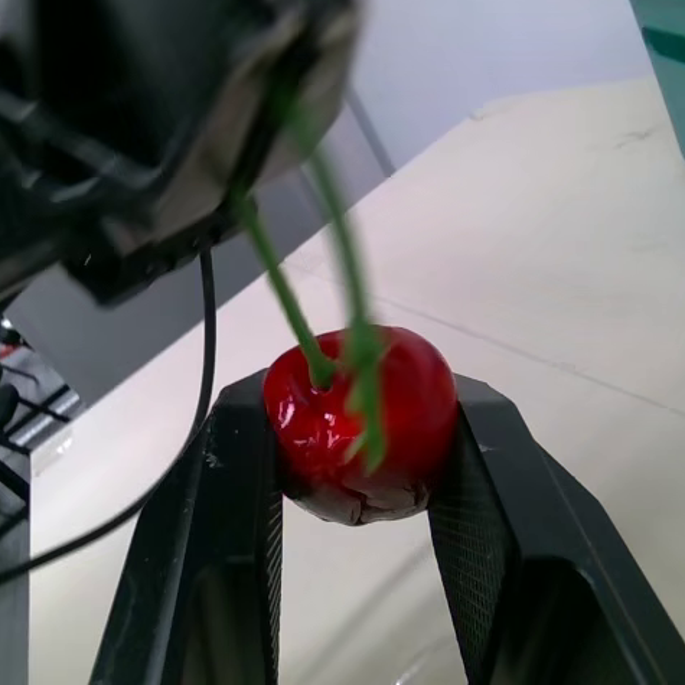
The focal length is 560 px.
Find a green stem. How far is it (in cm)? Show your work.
Pixel: (322, 368)
Edge pixels: (242, 192), (329, 385)
Size in the image = sqrt((329 - 242)^2 + (385 - 192)^2) = 212 px
Real size: about 2.7 cm
Depth = focal length * real size / size in the image = 560 * 2.7 / 212 = 7.1 cm
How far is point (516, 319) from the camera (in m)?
0.41
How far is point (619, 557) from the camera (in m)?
0.06
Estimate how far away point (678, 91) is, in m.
0.37
